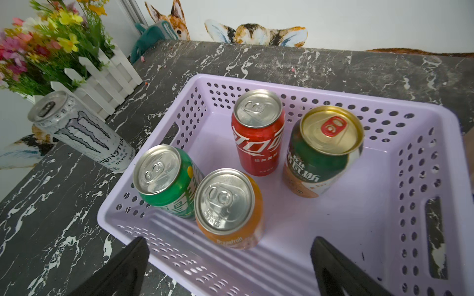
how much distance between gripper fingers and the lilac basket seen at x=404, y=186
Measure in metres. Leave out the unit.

0.233

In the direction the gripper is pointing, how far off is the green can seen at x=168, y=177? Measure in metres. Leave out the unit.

0.078

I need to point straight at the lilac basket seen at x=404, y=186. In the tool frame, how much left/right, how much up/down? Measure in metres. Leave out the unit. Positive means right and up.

[0.207, -0.037]

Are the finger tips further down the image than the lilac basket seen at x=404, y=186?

Yep

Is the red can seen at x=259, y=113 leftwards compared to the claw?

Nope

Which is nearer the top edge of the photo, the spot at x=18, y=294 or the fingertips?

The fingertips

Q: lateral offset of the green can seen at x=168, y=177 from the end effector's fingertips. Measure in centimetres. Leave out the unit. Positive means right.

-6.4

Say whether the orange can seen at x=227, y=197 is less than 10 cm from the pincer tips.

Yep

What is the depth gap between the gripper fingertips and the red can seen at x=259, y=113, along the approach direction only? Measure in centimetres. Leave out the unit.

12.2

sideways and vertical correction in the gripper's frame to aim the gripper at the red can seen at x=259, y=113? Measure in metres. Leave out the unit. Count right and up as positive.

[0.032, 0.039]

